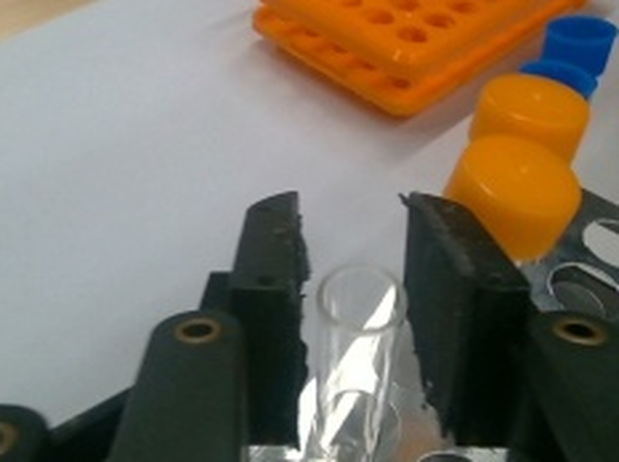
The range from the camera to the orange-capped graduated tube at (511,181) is 7.9 cm.
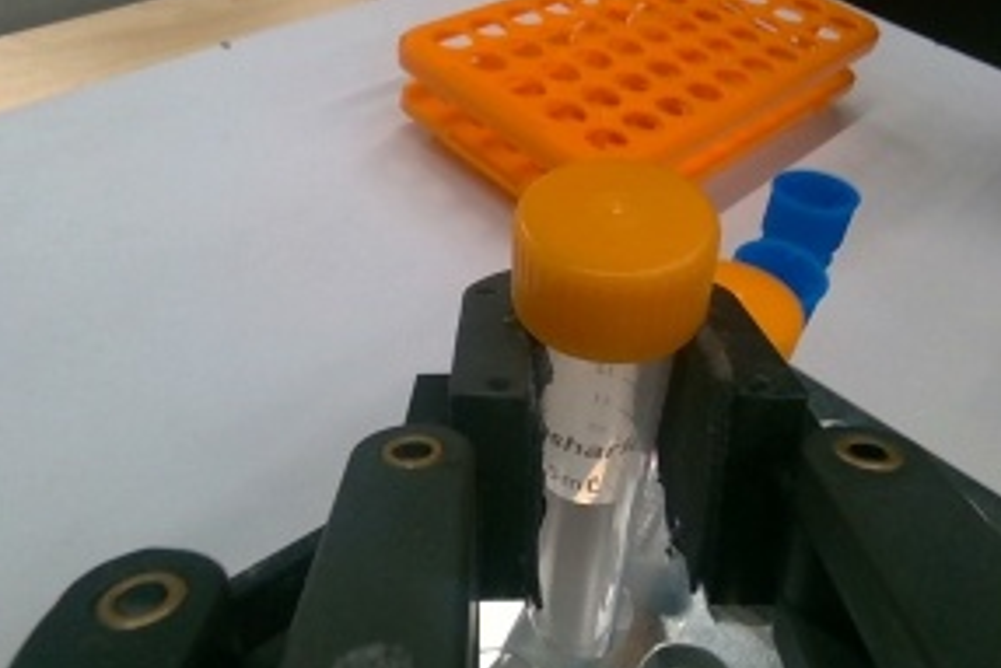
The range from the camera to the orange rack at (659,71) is 34.5 cm.
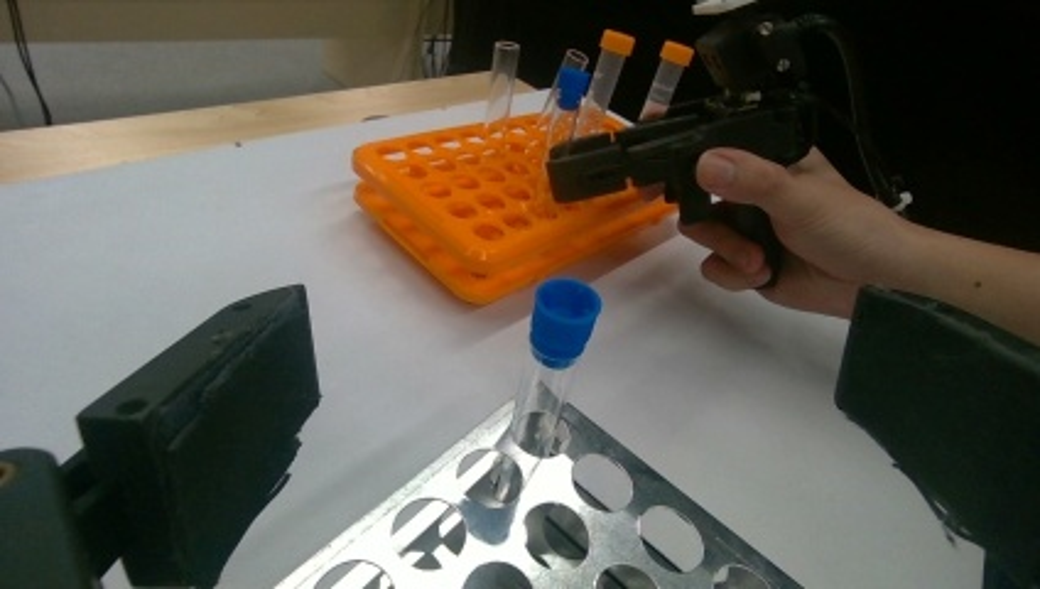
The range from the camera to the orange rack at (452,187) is 31.4 cm.
